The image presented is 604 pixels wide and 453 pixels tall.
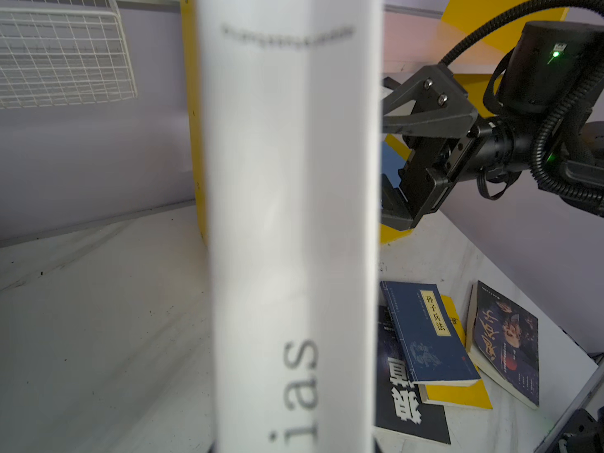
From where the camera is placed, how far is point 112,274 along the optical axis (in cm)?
51.4

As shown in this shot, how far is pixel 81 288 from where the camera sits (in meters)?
0.485

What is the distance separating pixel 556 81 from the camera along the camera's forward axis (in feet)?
0.778

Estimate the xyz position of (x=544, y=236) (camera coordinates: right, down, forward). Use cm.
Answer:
(60.6, 2.3, 70.9)

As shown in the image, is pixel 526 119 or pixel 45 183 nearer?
pixel 526 119

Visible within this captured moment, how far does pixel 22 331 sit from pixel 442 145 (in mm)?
631

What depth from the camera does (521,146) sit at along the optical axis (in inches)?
10.43

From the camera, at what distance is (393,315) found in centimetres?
53.4

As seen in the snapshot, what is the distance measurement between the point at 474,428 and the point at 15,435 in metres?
0.685

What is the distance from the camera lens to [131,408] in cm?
39.6

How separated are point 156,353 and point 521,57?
22.59 inches

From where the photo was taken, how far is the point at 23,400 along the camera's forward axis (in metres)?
0.375

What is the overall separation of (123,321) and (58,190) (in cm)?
27.2

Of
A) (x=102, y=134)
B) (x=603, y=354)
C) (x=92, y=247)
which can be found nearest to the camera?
(x=102, y=134)

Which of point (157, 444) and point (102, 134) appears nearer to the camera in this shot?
point (157, 444)

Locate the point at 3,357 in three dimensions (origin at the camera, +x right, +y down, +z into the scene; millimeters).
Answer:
(-441, 182, 400)

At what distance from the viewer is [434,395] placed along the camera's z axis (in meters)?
0.466

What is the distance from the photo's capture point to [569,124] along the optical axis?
0.246 metres

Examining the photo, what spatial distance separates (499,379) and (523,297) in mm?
268

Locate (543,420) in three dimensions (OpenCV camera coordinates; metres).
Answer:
(0.444, 0.333, 0.516)

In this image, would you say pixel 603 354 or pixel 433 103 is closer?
pixel 433 103

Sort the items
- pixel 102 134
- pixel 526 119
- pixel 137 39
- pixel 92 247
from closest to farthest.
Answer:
pixel 526 119, pixel 137 39, pixel 102 134, pixel 92 247

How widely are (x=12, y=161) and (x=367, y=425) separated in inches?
25.48
